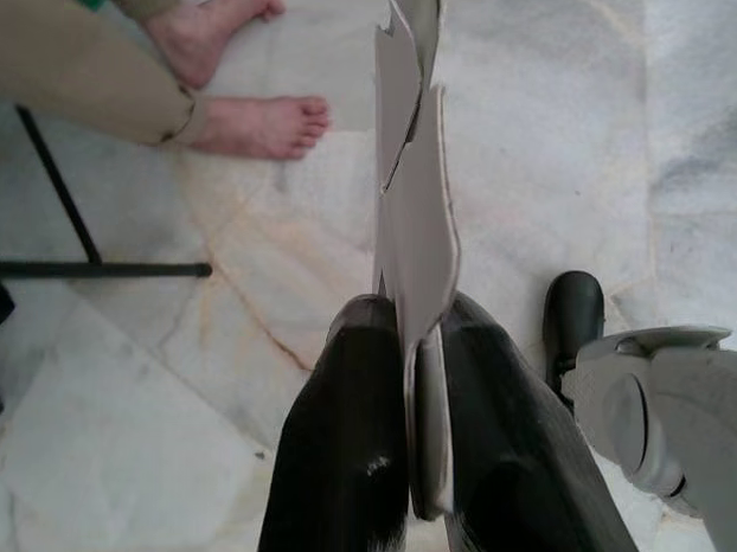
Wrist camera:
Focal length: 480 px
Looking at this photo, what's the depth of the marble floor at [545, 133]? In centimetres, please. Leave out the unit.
66.1
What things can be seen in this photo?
A pair of black gripper fingers, a torn-edged grey flat piece, a person's bare feet and tan trouser legs, a black metal leg or stand, a black rounded object, a pale grey machine part and a pale stone floor.
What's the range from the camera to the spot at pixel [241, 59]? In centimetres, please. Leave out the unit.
76.7
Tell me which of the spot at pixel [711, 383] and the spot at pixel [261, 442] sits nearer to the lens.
spot at pixel [711, 383]
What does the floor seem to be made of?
Marble or marble-look tile
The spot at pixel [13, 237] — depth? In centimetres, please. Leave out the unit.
85.7
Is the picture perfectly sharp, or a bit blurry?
A bit blurry
